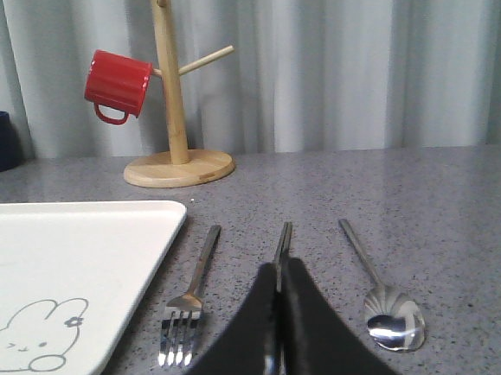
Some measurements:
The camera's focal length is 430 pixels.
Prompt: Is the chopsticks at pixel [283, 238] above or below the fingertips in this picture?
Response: above

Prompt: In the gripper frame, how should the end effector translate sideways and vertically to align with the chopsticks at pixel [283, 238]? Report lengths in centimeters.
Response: 0.4 centimeters right; 11.9 centimeters down

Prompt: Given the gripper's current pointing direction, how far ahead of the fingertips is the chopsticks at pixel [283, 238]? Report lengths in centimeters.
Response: 24.5 centimeters

